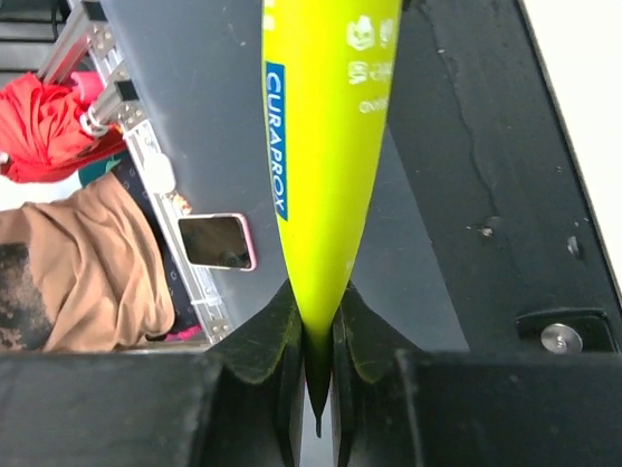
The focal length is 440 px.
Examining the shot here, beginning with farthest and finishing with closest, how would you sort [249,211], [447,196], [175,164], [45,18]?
1. [45,18]
2. [175,164]
3. [249,211]
4. [447,196]

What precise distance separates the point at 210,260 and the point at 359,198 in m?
0.58

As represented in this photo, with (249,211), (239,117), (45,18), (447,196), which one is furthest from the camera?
(45,18)

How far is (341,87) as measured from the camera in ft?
0.26

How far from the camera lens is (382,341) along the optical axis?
0.08m

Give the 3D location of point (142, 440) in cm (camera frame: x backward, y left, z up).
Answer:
(-3.0, 1.1, -1.4)

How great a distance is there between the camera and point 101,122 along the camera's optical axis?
68.9 centimetres

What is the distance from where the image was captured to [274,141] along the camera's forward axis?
90 mm

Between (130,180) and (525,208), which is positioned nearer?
(525,208)

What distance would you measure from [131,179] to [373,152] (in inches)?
36.02

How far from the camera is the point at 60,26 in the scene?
1982 mm

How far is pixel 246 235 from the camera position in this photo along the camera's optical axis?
0.58 m

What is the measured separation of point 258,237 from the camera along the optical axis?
0.57m

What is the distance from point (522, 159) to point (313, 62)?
0.31 meters

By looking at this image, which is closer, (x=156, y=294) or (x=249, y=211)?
(x=249, y=211)

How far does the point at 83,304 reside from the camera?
869 millimetres

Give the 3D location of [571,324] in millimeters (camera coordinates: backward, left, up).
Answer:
(-342, -207, -73)

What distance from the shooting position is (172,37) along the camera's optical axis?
1.825 feet

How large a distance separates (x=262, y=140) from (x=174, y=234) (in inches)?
10.46

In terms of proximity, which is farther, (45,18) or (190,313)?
(45,18)

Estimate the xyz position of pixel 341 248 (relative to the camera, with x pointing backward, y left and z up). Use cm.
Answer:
(-9.6, -0.7, -0.3)

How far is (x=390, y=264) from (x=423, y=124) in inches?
5.75

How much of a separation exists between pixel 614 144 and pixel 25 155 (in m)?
0.88
